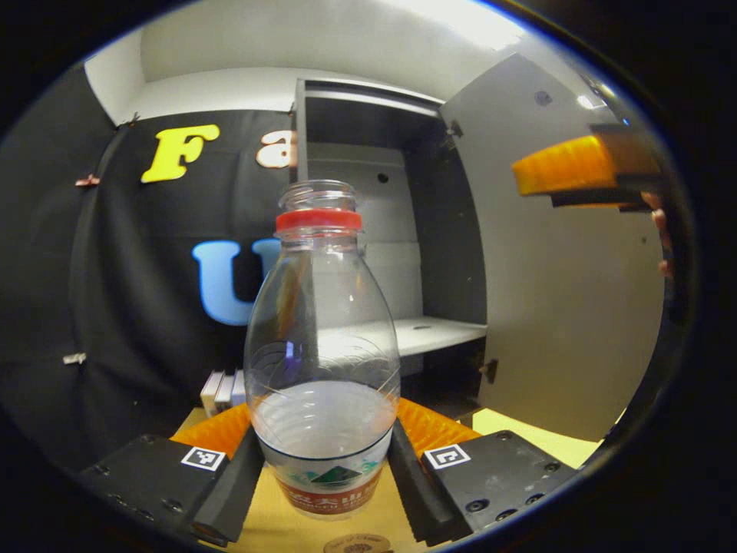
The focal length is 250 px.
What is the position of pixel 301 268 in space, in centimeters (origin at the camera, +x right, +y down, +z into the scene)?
(-2.4, -0.3, 8.7)

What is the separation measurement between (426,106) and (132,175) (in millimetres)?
1001

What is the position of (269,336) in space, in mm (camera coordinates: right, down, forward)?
(-35, 25, 81)

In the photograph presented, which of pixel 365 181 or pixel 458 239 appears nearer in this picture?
pixel 458 239

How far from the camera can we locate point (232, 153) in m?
0.70

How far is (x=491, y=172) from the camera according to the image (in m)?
0.41

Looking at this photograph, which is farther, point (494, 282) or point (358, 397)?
point (494, 282)

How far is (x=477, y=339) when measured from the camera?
0.49m

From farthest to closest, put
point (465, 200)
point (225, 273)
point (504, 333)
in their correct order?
point (225, 273) → point (465, 200) → point (504, 333)

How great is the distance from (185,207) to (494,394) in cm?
103.8

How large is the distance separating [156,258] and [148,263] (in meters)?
0.03

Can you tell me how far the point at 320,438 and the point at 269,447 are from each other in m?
0.03

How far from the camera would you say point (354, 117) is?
19.73 inches

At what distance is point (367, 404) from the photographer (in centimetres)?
8.4

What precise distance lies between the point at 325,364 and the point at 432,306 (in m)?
0.64

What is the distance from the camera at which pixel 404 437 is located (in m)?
0.09

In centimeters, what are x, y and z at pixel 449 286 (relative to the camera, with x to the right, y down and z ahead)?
(21.1, 2.7, 61.1)

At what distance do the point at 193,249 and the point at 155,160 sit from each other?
0.46 m

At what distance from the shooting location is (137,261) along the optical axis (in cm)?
51.5

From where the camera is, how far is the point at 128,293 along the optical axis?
489 millimetres

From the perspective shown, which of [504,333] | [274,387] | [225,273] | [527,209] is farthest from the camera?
[225,273]

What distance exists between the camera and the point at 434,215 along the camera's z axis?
646 millimetres

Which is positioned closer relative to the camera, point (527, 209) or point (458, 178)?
point (527, 209)
